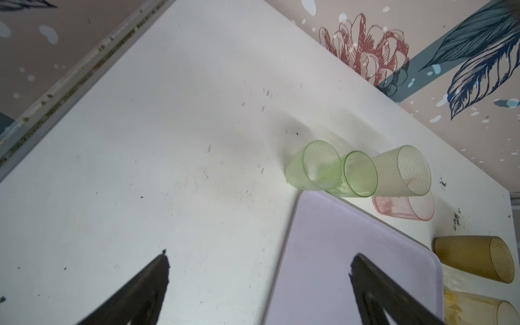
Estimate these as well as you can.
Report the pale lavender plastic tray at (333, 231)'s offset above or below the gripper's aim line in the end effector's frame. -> down 183 millimetres
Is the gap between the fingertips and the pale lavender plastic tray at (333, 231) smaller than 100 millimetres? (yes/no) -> no
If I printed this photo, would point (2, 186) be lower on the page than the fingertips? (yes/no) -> no
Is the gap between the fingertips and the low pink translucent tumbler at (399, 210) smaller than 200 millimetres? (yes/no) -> no
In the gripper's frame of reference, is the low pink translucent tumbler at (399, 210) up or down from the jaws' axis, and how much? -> down 149 millimetres
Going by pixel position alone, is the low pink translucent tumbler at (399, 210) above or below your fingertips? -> above
